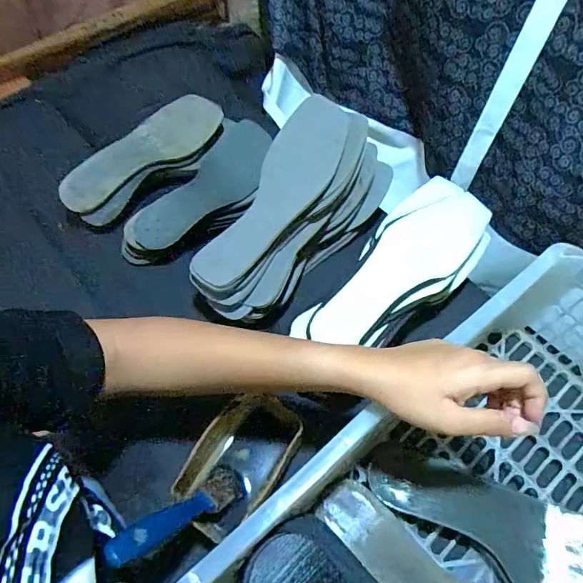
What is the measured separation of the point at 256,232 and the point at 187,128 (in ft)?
0.787

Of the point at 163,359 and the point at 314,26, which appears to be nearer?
the point at 163,359

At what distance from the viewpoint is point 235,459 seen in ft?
1.396

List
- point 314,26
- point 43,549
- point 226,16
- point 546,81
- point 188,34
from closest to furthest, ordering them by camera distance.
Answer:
point 43,549
point 546,81
point 314,26
point 188,34
point 226,16

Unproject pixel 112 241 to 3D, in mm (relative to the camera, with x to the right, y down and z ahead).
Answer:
(-231, -64, 554)

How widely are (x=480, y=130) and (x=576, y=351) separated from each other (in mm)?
318

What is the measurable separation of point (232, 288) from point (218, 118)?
303mm

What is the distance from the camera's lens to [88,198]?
1.784 ft

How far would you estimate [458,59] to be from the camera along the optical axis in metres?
0.560

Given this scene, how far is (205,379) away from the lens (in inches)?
12.77

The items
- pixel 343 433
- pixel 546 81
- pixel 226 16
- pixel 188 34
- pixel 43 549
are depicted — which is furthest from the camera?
pixel 226 16

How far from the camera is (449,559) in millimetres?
392

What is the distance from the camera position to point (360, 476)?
0.417 metres

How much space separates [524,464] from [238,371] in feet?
1.043

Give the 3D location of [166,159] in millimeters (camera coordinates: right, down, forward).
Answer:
(-170, -179, 582)

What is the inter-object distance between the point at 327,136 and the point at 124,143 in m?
0.281

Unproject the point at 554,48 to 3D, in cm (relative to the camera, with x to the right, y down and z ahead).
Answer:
(29.2, -26.9, 47.6)

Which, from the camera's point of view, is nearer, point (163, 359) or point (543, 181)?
point (163, 359)

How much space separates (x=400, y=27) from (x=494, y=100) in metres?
0.208

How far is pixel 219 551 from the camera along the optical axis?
27.5cm

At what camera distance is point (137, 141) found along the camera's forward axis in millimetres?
573

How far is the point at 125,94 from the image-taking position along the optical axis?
28.70 inches

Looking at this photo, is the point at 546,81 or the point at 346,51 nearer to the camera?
the point at 546,81
